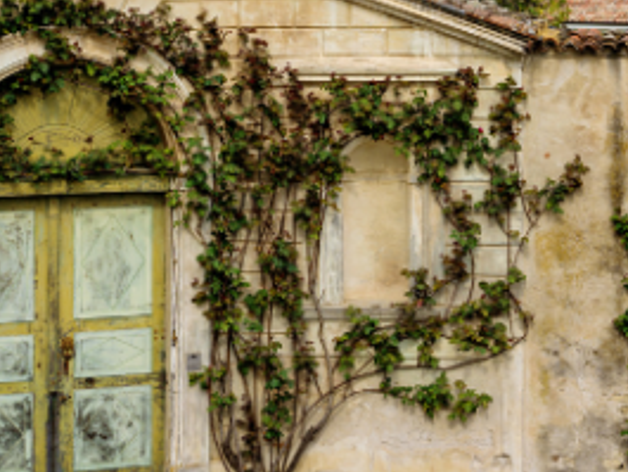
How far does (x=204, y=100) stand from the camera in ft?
48.3

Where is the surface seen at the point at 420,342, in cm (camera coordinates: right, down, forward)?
(84, 84, 1477)

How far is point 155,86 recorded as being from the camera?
47.9 feet

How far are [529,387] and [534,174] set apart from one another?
5.56 ft

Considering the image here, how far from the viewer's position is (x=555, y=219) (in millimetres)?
14673

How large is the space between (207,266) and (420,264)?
5.50 ft

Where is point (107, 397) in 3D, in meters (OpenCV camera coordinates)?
(-1.61, 1.27, 14.89)

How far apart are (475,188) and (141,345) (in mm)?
2913

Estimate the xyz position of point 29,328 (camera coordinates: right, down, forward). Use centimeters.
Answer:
(-218, 72, 1467)

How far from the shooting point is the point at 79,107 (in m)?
14.7

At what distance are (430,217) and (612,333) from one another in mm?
1727

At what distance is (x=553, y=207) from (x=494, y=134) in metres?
0.74

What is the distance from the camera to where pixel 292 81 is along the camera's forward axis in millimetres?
14744

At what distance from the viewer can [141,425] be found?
1499cm

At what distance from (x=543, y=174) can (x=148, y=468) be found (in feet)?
12.9

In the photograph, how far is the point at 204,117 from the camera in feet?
48.4

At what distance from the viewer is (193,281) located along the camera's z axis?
14.9 metres

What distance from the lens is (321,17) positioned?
48.3 feet
